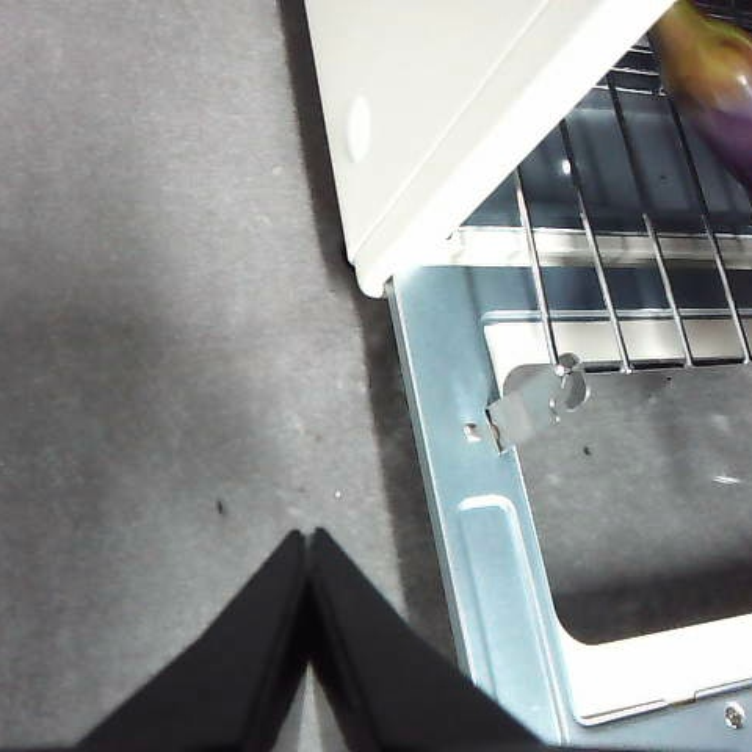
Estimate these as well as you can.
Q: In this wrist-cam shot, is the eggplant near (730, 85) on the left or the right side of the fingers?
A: right
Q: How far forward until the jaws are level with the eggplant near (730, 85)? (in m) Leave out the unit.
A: 0.156
